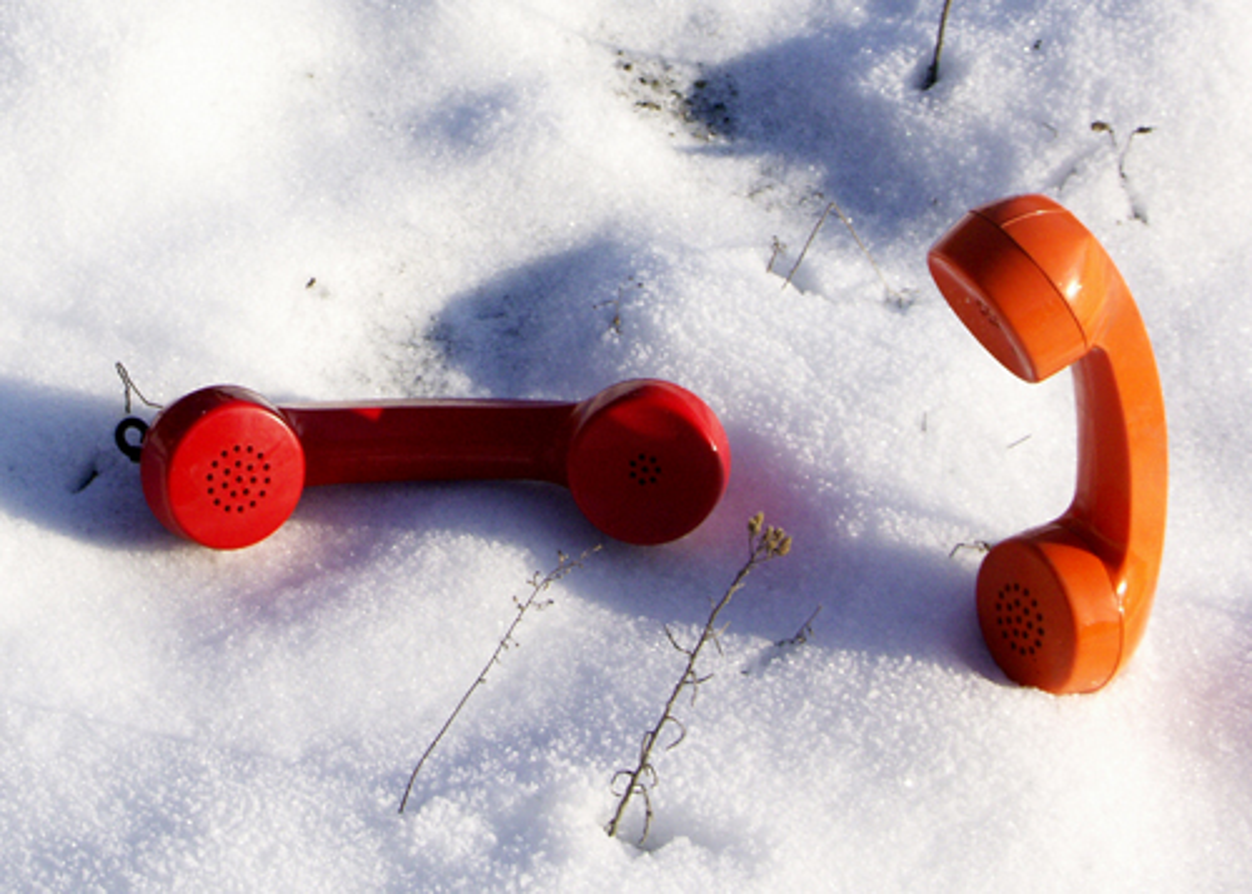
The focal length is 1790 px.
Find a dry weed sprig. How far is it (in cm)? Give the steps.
Position in the image: (692, 677)
Endpoints: (612, 835), (764, 517)
Apparent size = sqrt((764 - 612)^2 + (835 - 517)^2) = 352 px
True size: about 12.3 cm
Depth = focal length * true size / apparent size = 1790 * 12.3 / 352 = 62.5 cm
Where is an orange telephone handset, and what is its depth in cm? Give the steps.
Position in the image: (1123, 441)
Endpoints: (1037, 196), (1098, 687)
Apparent size = sqrt((1098 - 1037)^2 + (687 - 196)^2) = 495 px
True size: about 17.7 cm
Depth = focal length * true size / apparent size = 1790 * 17.7 / 495 = 64.0 cm
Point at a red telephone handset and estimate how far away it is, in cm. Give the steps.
Position in the image: (301, 447)
Endpoints: (141, 462), (727, 452)
Apparent size = sqrt((727 - 141)^2 + (462 - 452)^2) = 586 px
True size: about 22.7 cm
Depth = focal length * true size / apparent size = 1790 * 22.7 / 586 = 69.3 cm
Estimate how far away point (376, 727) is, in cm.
64.6
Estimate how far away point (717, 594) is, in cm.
70.0
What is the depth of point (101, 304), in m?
0.765
